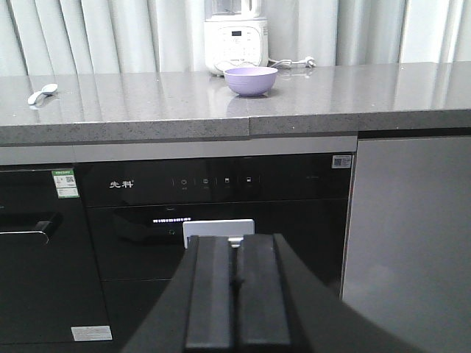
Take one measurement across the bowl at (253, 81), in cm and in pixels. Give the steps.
Physical span ≈ 11.7 cm
Endpoints: (226, 81), (274, 81)
Span in the image = 274 − 226 = 48 px
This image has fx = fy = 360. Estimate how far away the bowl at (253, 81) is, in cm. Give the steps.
Distance from the camera = focal length × physical span / span in the image = 360 × 11.7 / 48 = 87.8 cm
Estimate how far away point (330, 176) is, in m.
0.80
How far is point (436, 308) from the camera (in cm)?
94.2
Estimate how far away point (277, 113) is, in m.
0.75
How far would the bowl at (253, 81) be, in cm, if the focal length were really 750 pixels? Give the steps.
Distance from the camera = focal length × physical span / span in the image = 750 × 11.7 / 48 = 182.8 cm
